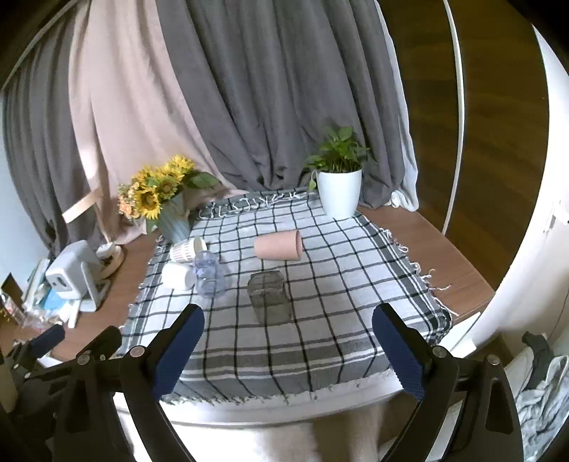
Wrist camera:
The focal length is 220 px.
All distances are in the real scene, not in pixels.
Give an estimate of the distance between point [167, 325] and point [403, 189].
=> about 0.821 metres
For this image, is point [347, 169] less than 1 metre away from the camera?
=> yes
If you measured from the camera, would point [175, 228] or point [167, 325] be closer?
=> point [167, 325]
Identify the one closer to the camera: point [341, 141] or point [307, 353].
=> point [307, 353]
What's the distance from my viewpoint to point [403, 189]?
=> about 0.679 metres
